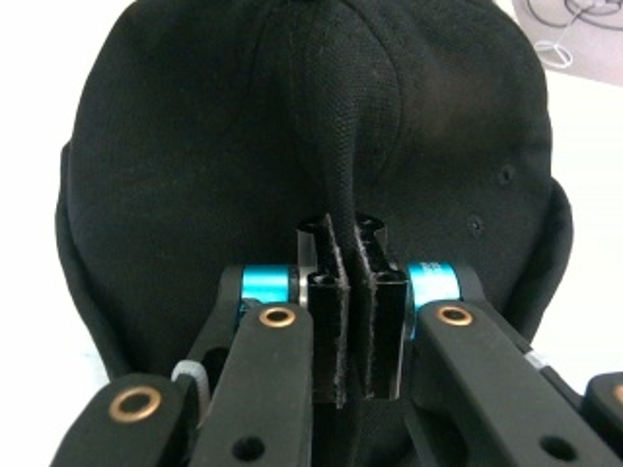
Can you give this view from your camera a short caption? Robot gripper pinching a black cap
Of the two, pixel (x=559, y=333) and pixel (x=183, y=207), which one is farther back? Pixel (x=559, y=333)
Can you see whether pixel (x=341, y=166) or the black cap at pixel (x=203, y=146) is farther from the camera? The black cap at pixel (x=203, y=146)
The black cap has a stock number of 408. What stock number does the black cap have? 408
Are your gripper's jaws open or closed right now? They are closed on a fold of black fabric.
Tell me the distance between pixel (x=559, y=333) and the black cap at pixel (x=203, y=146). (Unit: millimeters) 165 mm
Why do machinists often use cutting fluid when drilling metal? It cools and lubricates the drill bit, which helps it cut cleanly and last longer.
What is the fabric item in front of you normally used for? Wearing on the head
